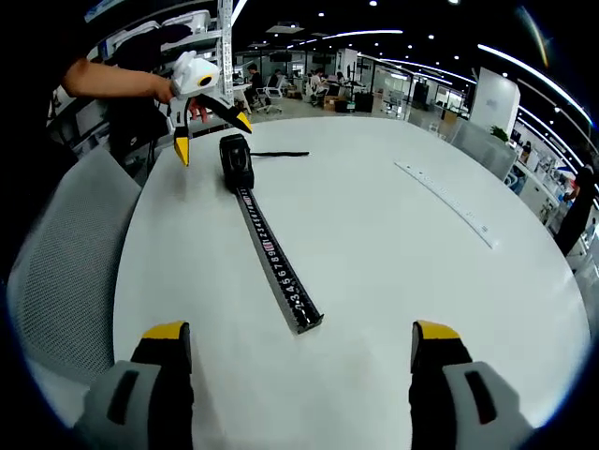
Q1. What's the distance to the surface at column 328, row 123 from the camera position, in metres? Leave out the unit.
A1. 0.635

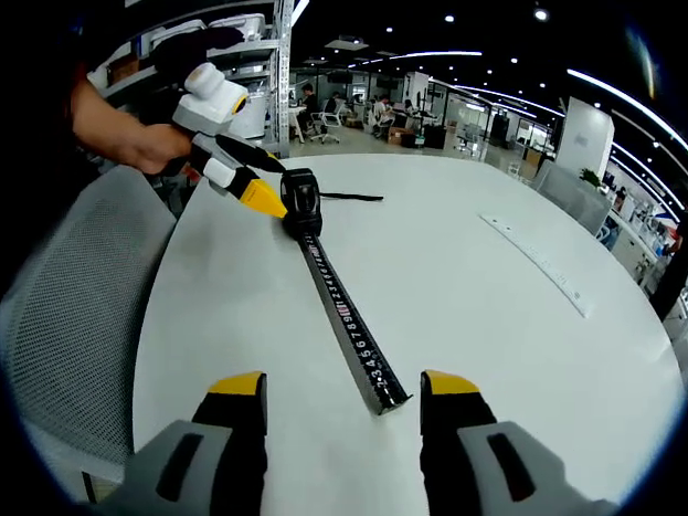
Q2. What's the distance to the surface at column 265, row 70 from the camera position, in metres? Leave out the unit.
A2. 1.536

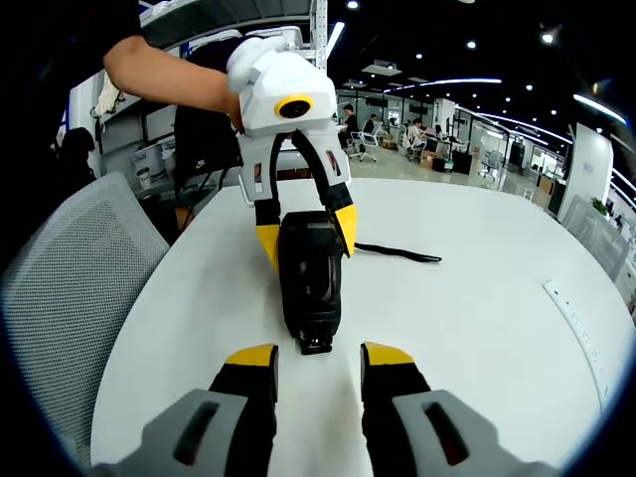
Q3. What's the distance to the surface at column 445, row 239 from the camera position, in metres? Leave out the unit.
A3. 0.285

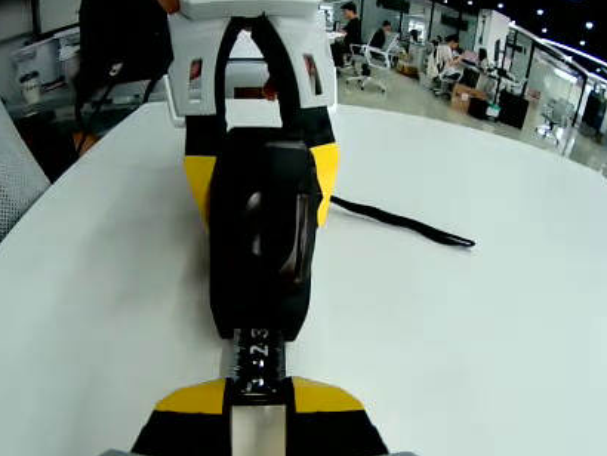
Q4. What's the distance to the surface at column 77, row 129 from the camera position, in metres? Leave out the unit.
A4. 0.935

